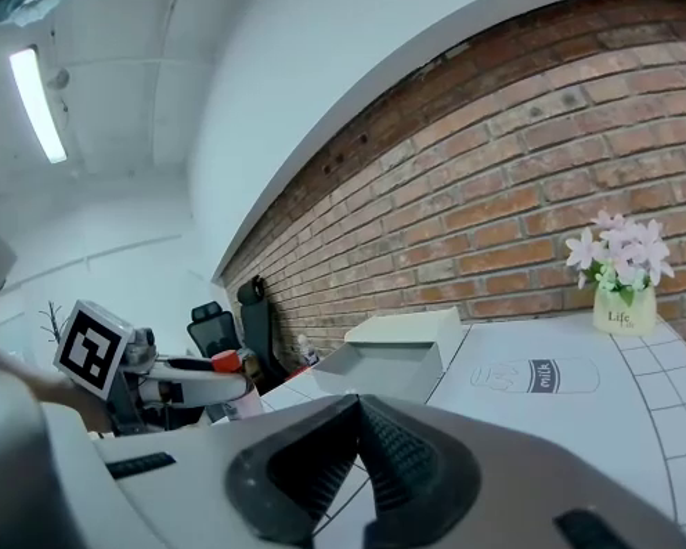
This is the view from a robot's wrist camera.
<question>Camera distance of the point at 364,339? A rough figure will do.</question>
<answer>46 centimeters from the camera.</answer>
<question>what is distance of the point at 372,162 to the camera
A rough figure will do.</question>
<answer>I'd estimate 62 centimeters.</answer>
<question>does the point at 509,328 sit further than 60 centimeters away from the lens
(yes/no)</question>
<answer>No</answer>
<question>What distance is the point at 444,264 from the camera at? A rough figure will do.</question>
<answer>About 52 centimeters.</answer>
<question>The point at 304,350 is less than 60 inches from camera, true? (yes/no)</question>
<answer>Yes</answer>
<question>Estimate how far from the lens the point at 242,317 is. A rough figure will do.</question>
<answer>It's roughly 154 centimeters from the lens.</answer>
